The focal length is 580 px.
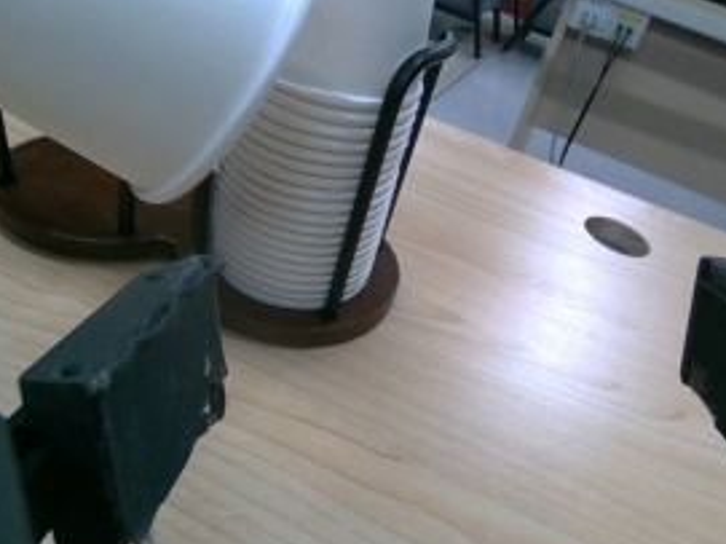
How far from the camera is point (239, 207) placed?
23.8 centimetres

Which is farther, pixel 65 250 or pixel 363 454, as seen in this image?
pixel 65 250

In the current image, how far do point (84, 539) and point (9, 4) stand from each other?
8.6 cm

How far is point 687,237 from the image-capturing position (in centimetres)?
43.6

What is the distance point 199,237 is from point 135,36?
157 millimetres

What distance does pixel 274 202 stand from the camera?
22.7 cm

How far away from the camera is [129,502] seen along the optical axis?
0.223 feet

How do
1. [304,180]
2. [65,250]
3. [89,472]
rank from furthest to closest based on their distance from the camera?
[65,250] → [304,180] → [89,472]

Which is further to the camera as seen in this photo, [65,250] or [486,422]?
[65,250]

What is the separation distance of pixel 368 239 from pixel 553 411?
11.3 centimetres

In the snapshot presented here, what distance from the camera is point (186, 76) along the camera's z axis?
0.11 m

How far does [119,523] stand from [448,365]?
0.694 ft

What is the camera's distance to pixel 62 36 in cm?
10.4

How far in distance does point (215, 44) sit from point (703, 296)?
3.78 inches

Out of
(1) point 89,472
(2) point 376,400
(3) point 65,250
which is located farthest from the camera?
(3) point 65,250

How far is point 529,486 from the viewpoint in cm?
22.4

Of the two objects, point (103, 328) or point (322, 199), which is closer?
point (103, 328)

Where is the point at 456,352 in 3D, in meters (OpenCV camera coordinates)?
(0.045, 0.038, 0.275)

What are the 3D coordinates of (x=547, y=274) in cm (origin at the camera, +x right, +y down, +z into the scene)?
(11.2, 0.2, 34.6)

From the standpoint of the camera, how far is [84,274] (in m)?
0.26

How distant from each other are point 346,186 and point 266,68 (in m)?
0.11

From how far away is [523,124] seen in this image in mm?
1531

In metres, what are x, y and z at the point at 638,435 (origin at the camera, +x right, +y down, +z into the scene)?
(0.125, 0.074, 0.257)
